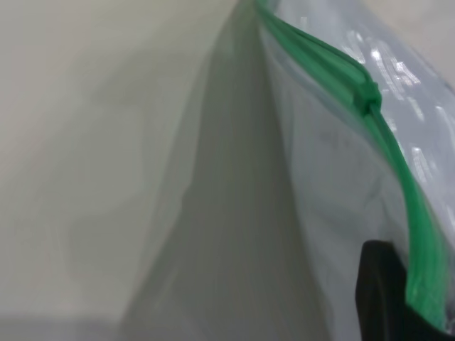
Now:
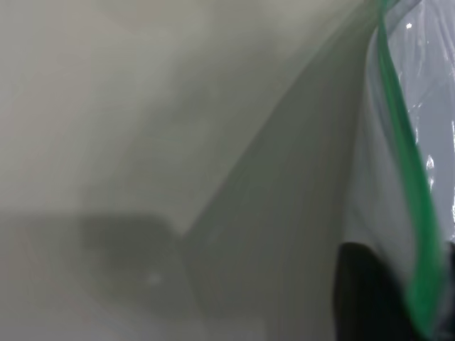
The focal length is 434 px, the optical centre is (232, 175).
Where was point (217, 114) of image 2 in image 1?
[195, 160]
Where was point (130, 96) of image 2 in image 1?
[121, 146]
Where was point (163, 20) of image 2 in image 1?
[148, 85]
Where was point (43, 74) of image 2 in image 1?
[47, 129]
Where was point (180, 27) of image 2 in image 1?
[162, 90]
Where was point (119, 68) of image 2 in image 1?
[111, 123]
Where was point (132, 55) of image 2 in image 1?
[122, 113]
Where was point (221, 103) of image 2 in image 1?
[198, 150]
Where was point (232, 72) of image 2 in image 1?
[207, 125]
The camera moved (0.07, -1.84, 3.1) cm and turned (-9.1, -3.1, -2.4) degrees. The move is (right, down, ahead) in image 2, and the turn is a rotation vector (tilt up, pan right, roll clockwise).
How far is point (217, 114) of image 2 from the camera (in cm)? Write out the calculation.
Same point in image 1: (195, 160)
Lens distortion: small
Without the rotation = (195, 160) rotated by (9.1, 3.1, 2.4) degrees = (220, 89)
Disparity in y = 89 - 114 = -25 px
Pixels from centre = 89 - 175 = -86 px
Depth = (focal length * move down - pixels from centre * move ahead) / disparity = (434 * (-1.84) - (-86) * 3.1) / (-25) = (-798.56 - (-266.6)) / (-25) = -531.96 / (-25) = 21.3 cm
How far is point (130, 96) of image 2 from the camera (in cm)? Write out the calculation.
Same point in image 1: (121, 146)
Lens distortion: small
Without the rotation = (121, 146) rotated by (9.1, 3.1, 2.4) degrees = (146, 72)
Disparity in y = 72 - 96 = -24 px
Pixels from centre = 72 - 175 = -103 px
Depth = (focal length * move down - pixels from centre * move ahead) / disparity = (434 * (-1.84) - (-103) * 3.1) / (-24) = (-798.56 - (-319.3)) / (-24) = -479.26 / (-24) = 20.0 cm
